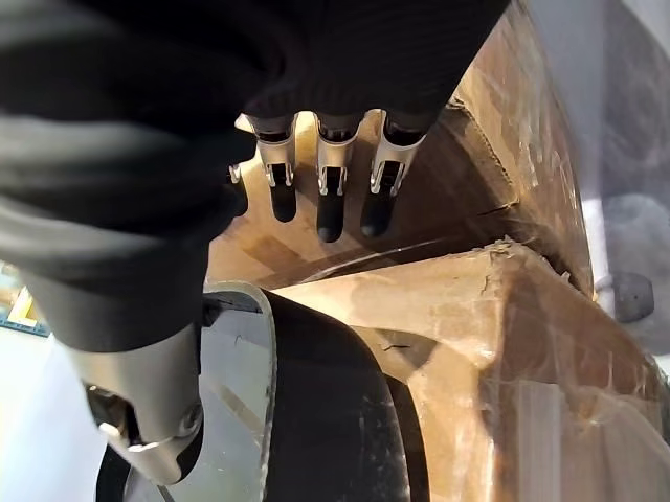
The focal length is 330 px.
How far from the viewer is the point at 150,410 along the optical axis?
0.072 m

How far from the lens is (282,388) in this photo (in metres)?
0.081

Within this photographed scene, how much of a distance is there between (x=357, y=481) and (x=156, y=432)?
4.8 cm

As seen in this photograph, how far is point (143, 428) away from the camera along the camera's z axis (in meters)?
0.075

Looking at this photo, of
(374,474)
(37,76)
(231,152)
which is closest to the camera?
(37,76)

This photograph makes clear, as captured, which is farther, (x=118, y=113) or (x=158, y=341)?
(x=158, y=341)

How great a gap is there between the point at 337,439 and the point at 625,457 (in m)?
0.097

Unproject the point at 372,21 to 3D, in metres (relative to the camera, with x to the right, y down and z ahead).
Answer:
(0.009, -0.043, 0.057)

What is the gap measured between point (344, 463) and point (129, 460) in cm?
5.2

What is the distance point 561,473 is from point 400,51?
0.377 ft

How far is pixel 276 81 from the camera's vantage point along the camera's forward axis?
0.061 metres

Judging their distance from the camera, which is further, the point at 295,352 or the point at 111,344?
the point at 295,352

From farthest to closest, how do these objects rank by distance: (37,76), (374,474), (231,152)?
(374,474) > (231,152) > (37,76)

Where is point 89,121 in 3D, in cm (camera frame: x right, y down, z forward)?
(-3.0, -1.9, 4.3)

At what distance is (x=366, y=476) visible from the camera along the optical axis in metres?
0.081

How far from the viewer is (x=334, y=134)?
0.120 meters

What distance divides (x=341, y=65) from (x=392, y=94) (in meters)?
0.017

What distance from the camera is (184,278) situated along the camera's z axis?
0.200 feet

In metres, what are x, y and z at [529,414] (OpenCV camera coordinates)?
(0.059, 0.042, 0.094)

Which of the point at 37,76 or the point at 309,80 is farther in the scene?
the point at 309,80

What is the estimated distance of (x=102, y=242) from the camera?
5.0 centimetres

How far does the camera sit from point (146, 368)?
0.066 m

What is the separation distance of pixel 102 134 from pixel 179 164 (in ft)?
0.033
